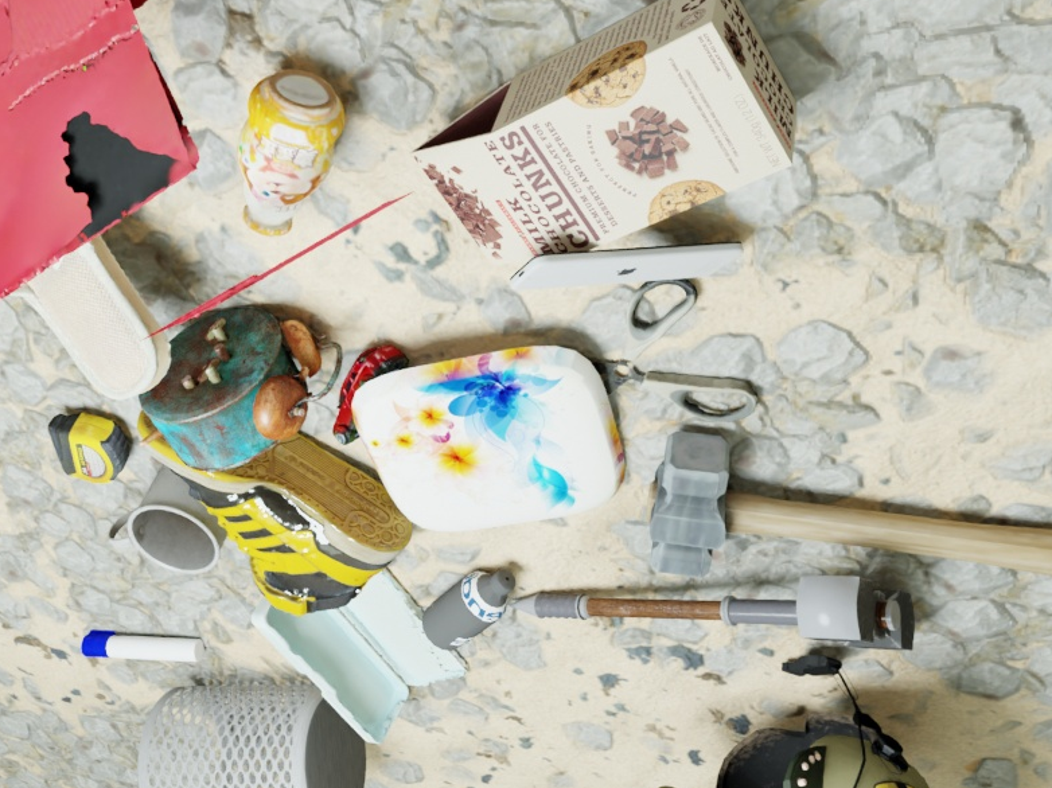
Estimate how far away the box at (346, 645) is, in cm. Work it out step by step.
Edges: (262, 602), (377, 744)
True size parallel to the image plane ≈ 16.7 cm
Size in the image = sqrt((377 - 262)^2 + (744 - 602)^2) = 183 px
Focal length ≈ 1230 px
Distance = focal length * true size / size in the image = 1230 * 16.7 / 183 = 112.2 cm
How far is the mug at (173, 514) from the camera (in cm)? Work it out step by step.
Edges: (140, 503), (215, 565)
True size parallel to the image plane ≈ 8.6 cm
Size in the image = sqrt((215 - 140)^2 + (565 - 503)^2) = 97 px
Distance = focal length * true size / size in the image = 1230 * 8.6 / 97 = 109.1 cm
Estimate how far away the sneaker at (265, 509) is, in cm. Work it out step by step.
Edges: (142, 413), (300, 615)
True size parallel to the image plane ≈ 21.2 cm
Size in the image = sqrt((300 - 142)^2 + (615 - 413)^2) = 256 px
Distance = focal length * true size / size in the image = 1230 * 21.2 / 256 = 101.9 cm
